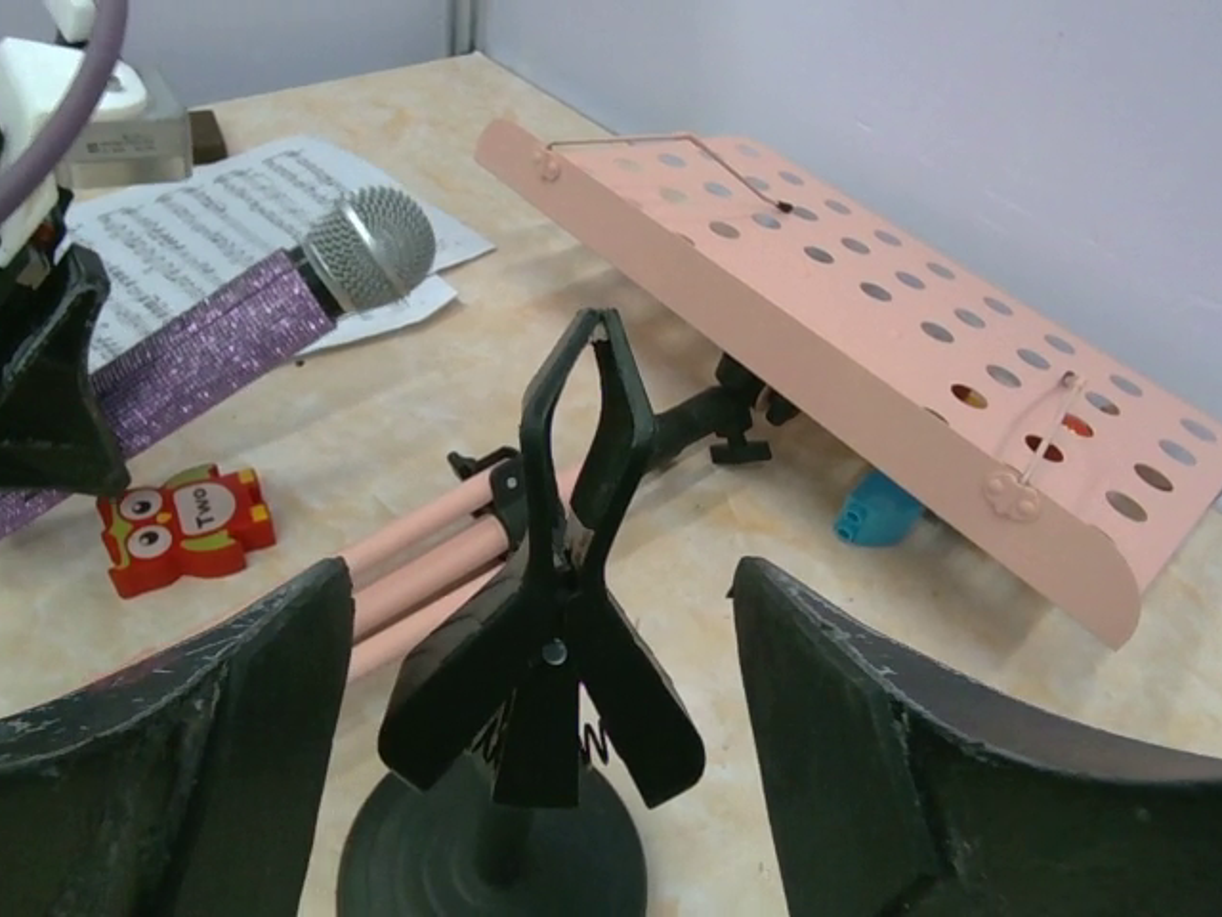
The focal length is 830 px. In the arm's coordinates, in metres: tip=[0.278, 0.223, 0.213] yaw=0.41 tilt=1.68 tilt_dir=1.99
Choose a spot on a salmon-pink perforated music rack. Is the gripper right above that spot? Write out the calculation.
Salmon-pink perforated music rack: pixel (1075, 469)
Where the gripper would land: (545, 577)
Gap right in the image ≈ 0.270 m
Gap up in the image ≈ 0.190 m
Image right, in the arm's axes = (cos(yaw), sin(yaw)) = (cos(0.41), sin(0.41)) = (0.917, 0.399)
Image up, in the arm's axes = (-sin(yaw), cos(yaw)) = (-0.399, 0.917)
Move = gap right * image right + gap up * image up = 0.270 * (0.917, 0.399) + 0.190 * (-0.399, 0.917) = (0.172, 0.282) m
Goal = tip + move = (0.278, 0.223) + (0.172, 0.282) = (0.450, 0.505) m
Length of the move = sqrt(0.172^2 + 0.282^2) = 0.330 m
Lined up (within 0.02 m)? 0.330 >= 0.02, so no
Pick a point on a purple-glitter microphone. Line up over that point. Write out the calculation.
Purple-glitter microphone: pixel (356, 266)
Where the gripper would land: (545, 577)
Gap right in the image ≈ -0.074 m
Gap up in the image ≈ 0.210 m
Image right, in the arm's axes = (cos(yaw), sin(yaw)) = (cos(0.41), sin(0.41)) = (0.917, 0.399)
Image up, in the arm's axes = (-sin(yaw), cos(yaw)) = (-0.399, 0.917)
Move = gap right * image right + gap up * image up = -0.074 * (0.917, 0.399) + 0.210 * (-0.399, 0.917) = (-0.152, 0.163) m
Goal = tip + move = (0.278, 0.223) + (-0.152, 0.163) = (0.126, 0.386) m
Length of the move = sqrt((-0.152)^2 + 0.163^2) = 0.223 m
Lined up before the move (within 0.02 m)? 0.223 >= 0.02, so no
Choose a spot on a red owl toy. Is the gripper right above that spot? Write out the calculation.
Red owl toy: pixel (188, 526)
Where the gripper would land: (545, 577)
Gap right in the image ≈ -0.141 m
Gap up in the image ≈ 0.155 m
Image right, in the arm's axes = (cos(yaw), sin(yaw)) = (cos(0.41), sin(0.41)) = (0.917, 0.399)
Image up, in the arm's axes = (-sin(yaw), cos(yaw)) = (-0.399, 0.917)
Move = gap right * image right + gap up * image up = -0.141 * (0.917, 0.399) + 0.155 * (-0.399, 0.917) = (-0.191, 0.086) m
Goal = tip + move = (0.278, 0.223) + (-0.191, 0.086) = (0.087, 0.309) m
Length of the move = sqrt((-0.191)^2 + 0.086^2) = 0.209 m
Lined up (within 0.02 m)? 0.209 >= 0.02, so no
